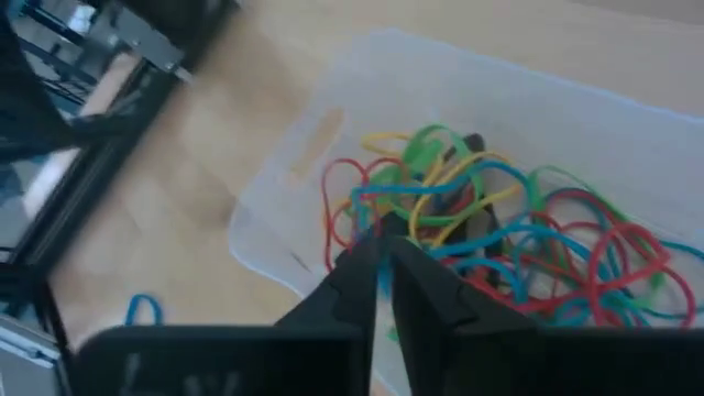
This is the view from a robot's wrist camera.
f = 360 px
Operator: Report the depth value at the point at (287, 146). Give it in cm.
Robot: 29.7 cm
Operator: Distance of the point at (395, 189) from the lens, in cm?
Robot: 20.5 cm
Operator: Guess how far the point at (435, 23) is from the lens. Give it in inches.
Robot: 10.4 in
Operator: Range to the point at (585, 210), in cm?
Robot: 17.8 cm
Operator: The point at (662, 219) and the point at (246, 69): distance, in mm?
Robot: 343 mm
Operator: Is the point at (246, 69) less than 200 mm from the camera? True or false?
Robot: false
